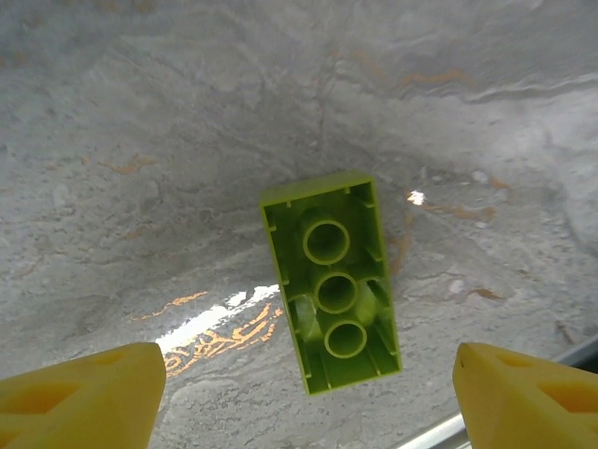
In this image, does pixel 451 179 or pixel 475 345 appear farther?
pixel 451 179

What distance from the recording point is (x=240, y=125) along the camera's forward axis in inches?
4.39

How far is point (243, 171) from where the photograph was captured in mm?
115

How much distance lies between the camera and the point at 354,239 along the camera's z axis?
0.113 metres

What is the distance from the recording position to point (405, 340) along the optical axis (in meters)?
0.140

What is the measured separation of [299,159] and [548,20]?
0.090 meters

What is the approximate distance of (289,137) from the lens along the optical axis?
11.4 cm

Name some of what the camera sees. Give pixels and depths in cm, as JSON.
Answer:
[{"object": "lime green lego", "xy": [332, 280], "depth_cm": 11.4}]

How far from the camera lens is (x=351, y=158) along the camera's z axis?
0.388 ft

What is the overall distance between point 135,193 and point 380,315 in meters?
0.087

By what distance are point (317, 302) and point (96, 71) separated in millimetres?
91

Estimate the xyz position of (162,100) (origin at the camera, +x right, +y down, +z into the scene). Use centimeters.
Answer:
(-4.1, -3.6, 10.7)

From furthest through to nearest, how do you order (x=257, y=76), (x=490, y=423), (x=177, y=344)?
(x=177, y=344)
(x=257, y=76)
(x=490, y=423)

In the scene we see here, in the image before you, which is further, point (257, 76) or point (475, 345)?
point (257, 76)

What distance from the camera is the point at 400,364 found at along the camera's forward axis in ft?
0.373

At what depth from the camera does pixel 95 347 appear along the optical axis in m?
0.125

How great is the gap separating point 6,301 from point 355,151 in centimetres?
12.3

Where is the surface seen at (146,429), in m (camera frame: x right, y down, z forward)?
(-0.037, 0.048, 0.085)
